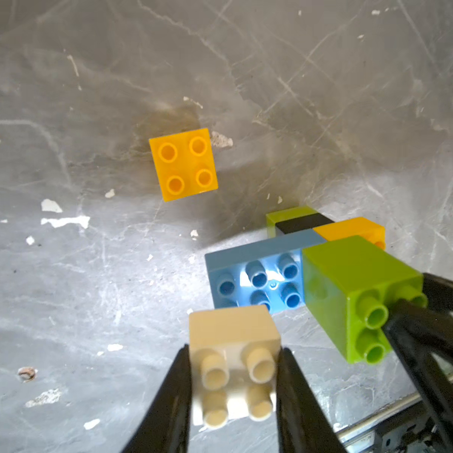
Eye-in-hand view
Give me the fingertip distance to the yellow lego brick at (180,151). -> 4 inches.
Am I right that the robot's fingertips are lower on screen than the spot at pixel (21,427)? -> No.
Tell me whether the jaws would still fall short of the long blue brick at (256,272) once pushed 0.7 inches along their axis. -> Yes.
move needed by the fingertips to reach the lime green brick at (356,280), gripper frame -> Right: 2 inches, up: 1 inch, forward: 1 inch.
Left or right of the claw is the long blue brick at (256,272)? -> Right.
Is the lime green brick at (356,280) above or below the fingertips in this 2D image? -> In the 2D image, the lime green brick at (356,280) is above the fingertips.
